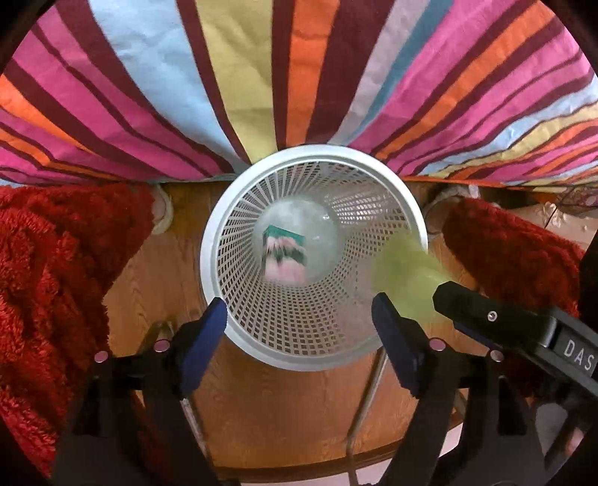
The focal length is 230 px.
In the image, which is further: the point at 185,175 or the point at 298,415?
the point at 298,415

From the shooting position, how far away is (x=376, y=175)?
226 mm

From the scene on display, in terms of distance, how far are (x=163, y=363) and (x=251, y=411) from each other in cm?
59.6

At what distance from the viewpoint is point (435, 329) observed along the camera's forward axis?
1.733ft

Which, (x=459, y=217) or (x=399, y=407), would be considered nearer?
(x=459, y=217)

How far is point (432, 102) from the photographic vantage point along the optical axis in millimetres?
111

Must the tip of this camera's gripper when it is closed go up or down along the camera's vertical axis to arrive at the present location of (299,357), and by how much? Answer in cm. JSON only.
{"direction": "down", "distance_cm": 10.0}

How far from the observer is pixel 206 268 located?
21.0 cm

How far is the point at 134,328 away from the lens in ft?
1.39

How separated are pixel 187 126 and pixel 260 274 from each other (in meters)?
0.32

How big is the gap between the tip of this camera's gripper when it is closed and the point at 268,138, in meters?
0.13

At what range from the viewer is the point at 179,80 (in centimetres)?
8.0

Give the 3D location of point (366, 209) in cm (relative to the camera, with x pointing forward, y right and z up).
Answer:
(31.3, 9.5, 4.7)

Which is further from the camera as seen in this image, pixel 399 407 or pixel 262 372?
pixel 399 407

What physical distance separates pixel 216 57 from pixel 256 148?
0.11 metres

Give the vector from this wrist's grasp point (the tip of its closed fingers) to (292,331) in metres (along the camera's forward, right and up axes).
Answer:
(0.172, -0.008, -0.089)

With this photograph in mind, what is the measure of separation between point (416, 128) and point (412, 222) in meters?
0.12

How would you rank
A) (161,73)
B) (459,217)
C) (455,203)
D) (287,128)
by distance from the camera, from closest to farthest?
(161,73) → (287,128) → (459,217) → (455,203)

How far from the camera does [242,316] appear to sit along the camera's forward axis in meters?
0.25

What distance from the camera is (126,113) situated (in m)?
0.09

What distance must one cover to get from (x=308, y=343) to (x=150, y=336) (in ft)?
0.95

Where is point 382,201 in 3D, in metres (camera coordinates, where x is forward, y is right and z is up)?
(0.263, 0.101, 0.050)

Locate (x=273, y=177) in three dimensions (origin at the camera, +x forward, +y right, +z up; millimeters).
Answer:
(237, -27, 69)

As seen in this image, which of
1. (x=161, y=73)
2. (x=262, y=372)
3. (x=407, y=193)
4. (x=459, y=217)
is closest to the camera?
(x=161, y=73)

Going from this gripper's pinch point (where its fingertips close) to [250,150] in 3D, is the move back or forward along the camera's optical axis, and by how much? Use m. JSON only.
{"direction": "forward", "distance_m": 0.050}

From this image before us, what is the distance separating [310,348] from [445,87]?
0.30m

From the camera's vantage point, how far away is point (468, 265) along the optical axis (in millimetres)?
303
